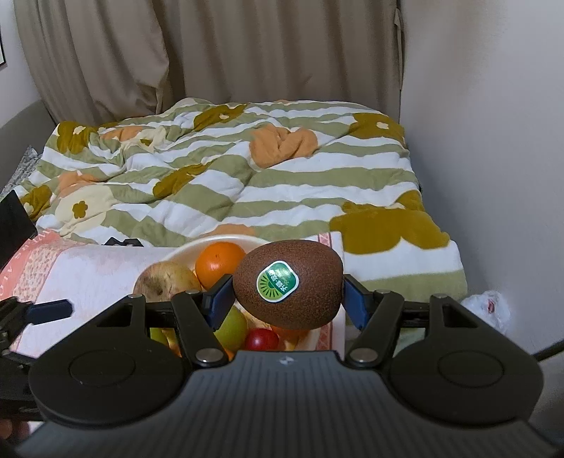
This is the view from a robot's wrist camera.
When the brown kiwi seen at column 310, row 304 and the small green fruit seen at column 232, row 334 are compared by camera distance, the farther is the small green fruit.
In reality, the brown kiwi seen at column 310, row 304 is 2.1in wide.
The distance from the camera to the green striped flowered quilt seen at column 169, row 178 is 29.0in.
